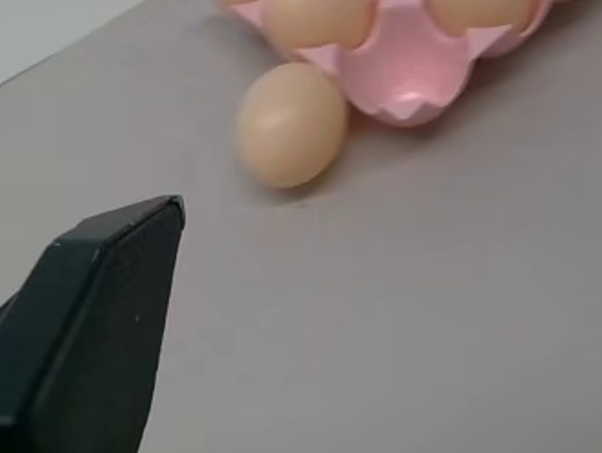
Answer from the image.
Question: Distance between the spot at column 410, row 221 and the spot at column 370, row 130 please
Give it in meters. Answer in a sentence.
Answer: Measured point to point, the spot at column 410, row 221 and the spot at column 370, row 130 are 0.05 m apart.

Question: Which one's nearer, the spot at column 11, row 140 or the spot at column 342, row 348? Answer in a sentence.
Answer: Out of the spot at column 11, row 140 and the spot at column 342, row 348, closest to the camera is the spot at column 342, row 348.

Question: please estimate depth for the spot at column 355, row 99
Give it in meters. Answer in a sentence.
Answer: The z-distance from the camera to the spot at column 355, row 99 is 0.26 m.

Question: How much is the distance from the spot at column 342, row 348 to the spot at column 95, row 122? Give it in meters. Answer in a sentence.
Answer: Measured point to point, the spot at column 342, row 348 and the spot at column 95, row 122 are 0.16 m apart.

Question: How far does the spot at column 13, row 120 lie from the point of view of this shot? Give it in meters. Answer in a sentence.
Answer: The spot at column 13, row 120 lies at roughly 0.32 m from the camera.

